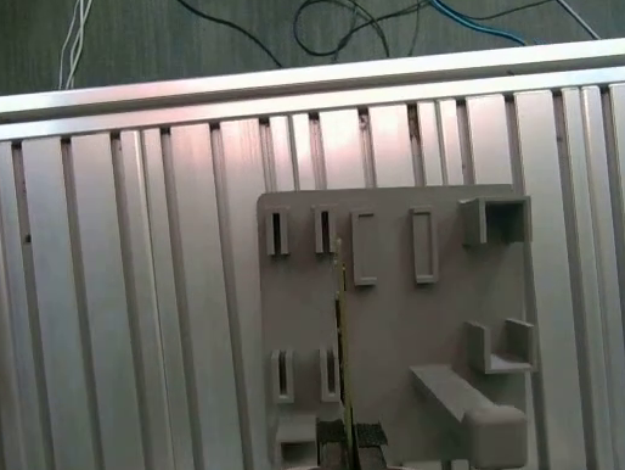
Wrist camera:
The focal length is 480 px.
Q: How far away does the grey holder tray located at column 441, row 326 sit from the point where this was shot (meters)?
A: The camera's distance to the grey holder tray located at column 441, row 326 comes out to 0.375 meters.
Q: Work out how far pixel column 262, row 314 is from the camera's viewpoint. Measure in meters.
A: In camera coordinates, pixel column 262, row 314 has a depth of 0.376 meters.
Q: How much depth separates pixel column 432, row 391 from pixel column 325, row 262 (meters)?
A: The difference in camera distance, pixel column 325, row 262 minus pixel column 432, row 391, is 0.063 meters.
